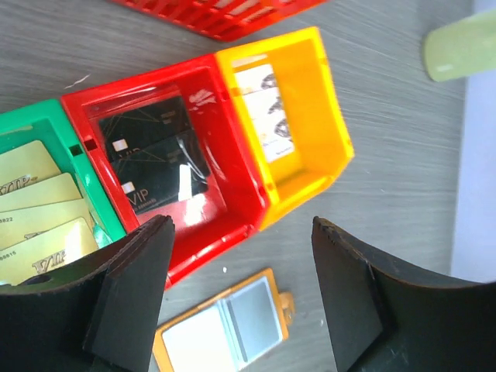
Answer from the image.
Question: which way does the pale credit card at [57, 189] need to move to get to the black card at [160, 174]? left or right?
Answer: right

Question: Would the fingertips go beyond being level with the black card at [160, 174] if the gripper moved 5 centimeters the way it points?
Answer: no

